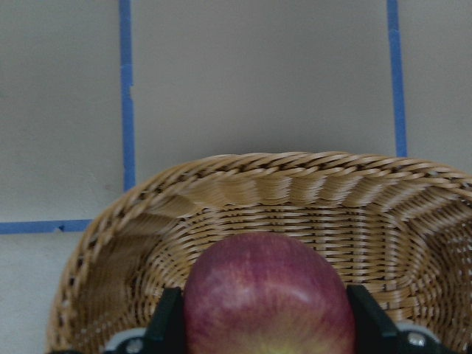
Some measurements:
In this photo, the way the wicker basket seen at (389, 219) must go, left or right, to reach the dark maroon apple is left.
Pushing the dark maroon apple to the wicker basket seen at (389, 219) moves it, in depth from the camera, farther
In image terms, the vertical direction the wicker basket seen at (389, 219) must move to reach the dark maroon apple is down.
